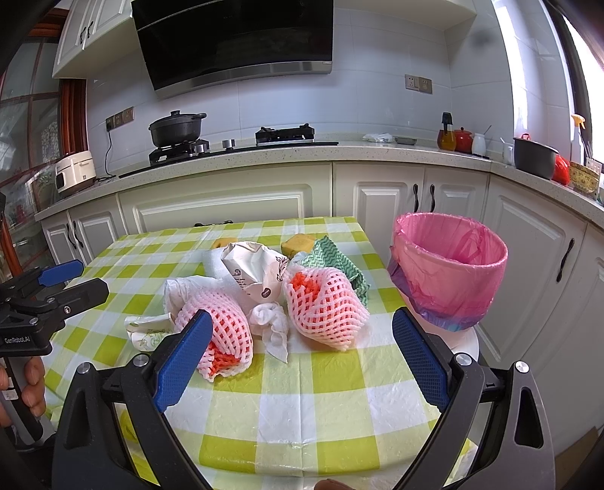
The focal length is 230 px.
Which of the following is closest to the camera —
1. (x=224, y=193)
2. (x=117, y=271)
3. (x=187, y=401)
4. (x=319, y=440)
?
(x=319, y=440)

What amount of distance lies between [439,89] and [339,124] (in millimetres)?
671

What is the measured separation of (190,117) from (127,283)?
0.679 m

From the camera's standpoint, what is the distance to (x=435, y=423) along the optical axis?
15.6 cm

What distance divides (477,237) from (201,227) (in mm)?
731

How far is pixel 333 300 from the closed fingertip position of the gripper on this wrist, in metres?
0.126

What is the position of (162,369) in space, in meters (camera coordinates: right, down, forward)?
(-0.051, 0.043, 0.064)

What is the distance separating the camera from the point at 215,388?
0.709ft

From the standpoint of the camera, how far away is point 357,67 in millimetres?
907

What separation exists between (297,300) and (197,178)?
53.7 centimetres

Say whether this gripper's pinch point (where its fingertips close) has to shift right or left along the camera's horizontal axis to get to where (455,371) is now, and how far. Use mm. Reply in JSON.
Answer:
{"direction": "right", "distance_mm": 55}

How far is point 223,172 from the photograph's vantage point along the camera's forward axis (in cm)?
61.0

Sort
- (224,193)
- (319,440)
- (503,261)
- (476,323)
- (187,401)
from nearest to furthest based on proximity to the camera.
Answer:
1. (319,440)
2. (187,401)
3. (503,261)
4. (476,323)
5. (224,193)

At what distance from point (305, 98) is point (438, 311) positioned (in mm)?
1105

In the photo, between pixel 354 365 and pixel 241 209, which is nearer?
pixel 354 365

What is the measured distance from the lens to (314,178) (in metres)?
0.635

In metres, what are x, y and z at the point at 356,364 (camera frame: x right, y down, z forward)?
(0.061, 0.134, 0.241)

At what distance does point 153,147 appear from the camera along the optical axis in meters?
1.049

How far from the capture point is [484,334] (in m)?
0.671

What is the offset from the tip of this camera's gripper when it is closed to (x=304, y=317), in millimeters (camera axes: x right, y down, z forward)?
(0, 39, 118)

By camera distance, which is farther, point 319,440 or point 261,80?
point 261,80

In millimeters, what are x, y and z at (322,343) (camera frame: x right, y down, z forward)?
(23, 118, 274)

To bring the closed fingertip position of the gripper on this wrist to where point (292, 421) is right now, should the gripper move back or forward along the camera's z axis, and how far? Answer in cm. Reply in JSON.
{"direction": "forward", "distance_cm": 5.5}

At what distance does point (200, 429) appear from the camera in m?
0.168

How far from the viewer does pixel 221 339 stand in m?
0.227

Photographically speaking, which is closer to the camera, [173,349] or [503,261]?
[173,349]

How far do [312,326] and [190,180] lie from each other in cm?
58.2
